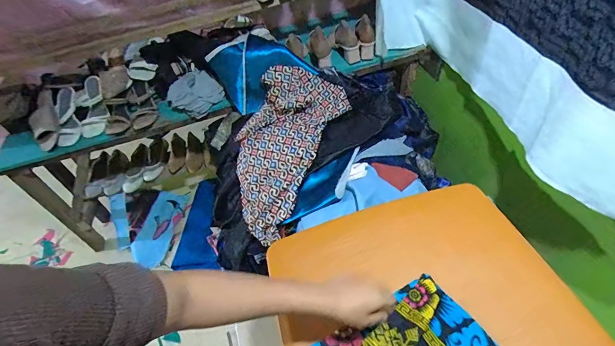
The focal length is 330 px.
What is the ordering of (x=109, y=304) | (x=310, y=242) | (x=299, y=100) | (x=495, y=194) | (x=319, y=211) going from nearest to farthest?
(x=109, y=304) < (x=310, y=242) < (x=319, y=211) < (x=299, y=100) < (x=495, y=194)

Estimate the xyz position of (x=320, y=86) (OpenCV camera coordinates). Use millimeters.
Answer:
(41, -279, 1060)

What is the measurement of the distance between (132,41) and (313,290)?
3.531 ft

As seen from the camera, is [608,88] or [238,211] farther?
[238,211]

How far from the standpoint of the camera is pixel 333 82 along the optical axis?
3.518 feet

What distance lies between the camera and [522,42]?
0.809 meters

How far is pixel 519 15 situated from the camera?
79.4 cm

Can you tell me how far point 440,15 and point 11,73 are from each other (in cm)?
151.4

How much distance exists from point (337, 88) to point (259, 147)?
1.042 ft

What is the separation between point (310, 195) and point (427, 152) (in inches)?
19.10

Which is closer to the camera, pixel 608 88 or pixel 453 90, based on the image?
pixel 608 88

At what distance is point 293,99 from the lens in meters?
1.035

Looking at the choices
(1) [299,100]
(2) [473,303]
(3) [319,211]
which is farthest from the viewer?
(1) [299,100]

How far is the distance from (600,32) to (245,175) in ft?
2.965

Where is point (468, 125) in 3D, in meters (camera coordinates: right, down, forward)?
(0.609, -0.180, 1.244)

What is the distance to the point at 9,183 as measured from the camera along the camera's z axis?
1.830 metres

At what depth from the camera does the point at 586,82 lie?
2.098ft

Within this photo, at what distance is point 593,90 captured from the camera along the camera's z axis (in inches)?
24.84

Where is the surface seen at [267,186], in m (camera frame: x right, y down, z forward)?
(-0.122, 0.041, 0.992)

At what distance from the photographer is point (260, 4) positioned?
3.367ft

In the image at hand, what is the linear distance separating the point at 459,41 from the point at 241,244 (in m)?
0.956

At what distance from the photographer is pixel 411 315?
0.521 m
